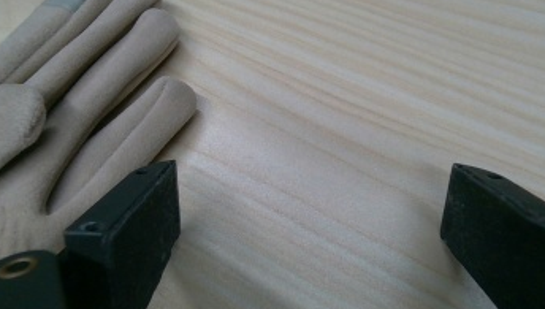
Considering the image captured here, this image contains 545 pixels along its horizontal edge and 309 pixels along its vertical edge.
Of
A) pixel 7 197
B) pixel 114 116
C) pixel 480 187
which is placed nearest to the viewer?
pixel 480 187

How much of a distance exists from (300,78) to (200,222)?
0.217 feet

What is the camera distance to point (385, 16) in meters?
0.149

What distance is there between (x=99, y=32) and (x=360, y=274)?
12.1cm

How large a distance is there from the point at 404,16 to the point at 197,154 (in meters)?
0.107

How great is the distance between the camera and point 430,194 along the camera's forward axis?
110 millimetres

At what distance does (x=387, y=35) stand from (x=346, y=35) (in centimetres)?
1.7

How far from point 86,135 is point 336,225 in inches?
3.38

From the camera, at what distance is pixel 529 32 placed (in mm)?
142

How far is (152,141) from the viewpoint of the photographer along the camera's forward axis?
11.5 cm

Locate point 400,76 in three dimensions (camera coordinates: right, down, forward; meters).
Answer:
(0.050, -0.030, 0.133)

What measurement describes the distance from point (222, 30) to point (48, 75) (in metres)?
0.068

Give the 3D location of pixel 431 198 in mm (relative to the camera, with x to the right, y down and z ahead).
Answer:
(51, 14, 109)

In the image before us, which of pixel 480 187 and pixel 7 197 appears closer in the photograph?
pixel 480 187

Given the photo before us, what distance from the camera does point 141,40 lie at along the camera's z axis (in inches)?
5.01

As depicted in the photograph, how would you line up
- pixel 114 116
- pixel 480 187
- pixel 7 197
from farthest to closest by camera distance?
pixel 114 116 → pixel 7 197 → pixel 480 187

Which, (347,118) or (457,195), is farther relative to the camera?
(347,118)

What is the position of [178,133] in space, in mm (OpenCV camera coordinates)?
(-34, -7, 123)

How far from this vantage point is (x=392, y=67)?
13.5 centimetres

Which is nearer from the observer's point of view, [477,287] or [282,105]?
[477,287]

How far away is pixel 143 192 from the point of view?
70 millimetres

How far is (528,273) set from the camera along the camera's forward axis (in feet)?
0.206

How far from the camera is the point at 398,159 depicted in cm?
11.6
